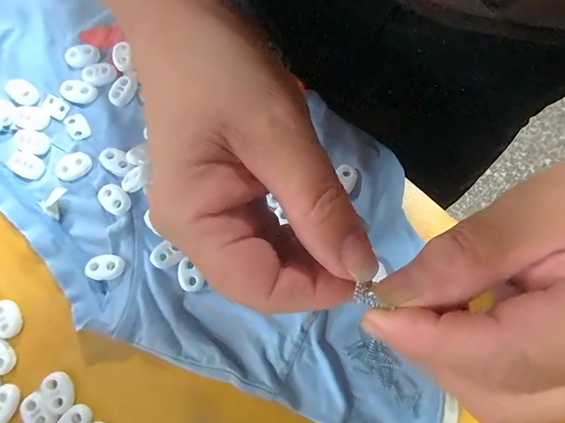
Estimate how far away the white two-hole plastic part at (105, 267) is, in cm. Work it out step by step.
Edges: (84, 268), (125, 266)
Real span ~ 2.4 cm
Span in pixels = sqrt((125 - 84)**2 + (268 - 266)**2) = 41 px
Focal length ~ 340 px
Distance from the camera = focal length * real span / span in pixels = 340 * 2.4 / 41 = 19.9 cm
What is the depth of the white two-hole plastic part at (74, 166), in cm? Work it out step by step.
Edges: (55, 166), (92, 166)
Real span ~ 2.4 cm
Span in pixels = 92 - 55 = 37 px
Distance from the camera = focal length * real span / span in pixels = 340 * 2.4 / 37 = 22.1 cm
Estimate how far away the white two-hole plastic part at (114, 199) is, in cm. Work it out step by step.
Edges: (102, 187), (127, 212)
Real span ~ 2.2 cm
Span in pixels = sqrt((127 - 102)**2 + (212 - 187)**2) = 35 px
Distance from the camera = focal length * real span / span in pixels = 340 * 2.2 / 35 = 21.4 cm
